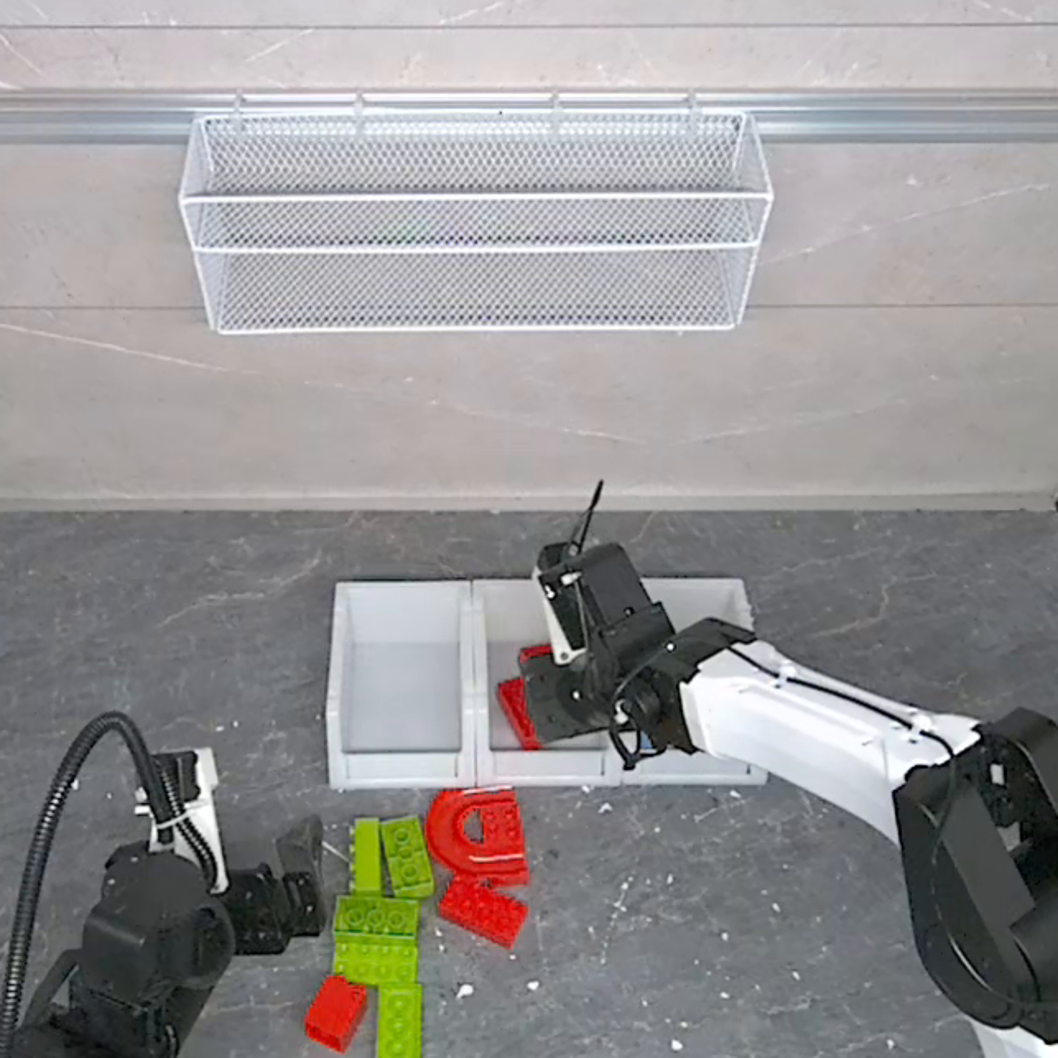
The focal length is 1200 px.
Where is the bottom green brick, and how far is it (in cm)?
(399, 1012), 89.2 cm
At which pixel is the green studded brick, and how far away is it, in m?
(364, 960), 0.917 m
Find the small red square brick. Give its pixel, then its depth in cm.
(331, 1017), 88.8 cm
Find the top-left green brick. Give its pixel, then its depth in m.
(366, 836), 0.962 m
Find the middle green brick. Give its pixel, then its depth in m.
(357, 914), 0.931 m
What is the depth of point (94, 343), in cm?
111.0
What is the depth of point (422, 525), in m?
1.223
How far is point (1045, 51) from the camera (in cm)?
91.8
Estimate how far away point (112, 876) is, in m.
0.658
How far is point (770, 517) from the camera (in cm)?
122.3
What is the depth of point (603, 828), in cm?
100.2
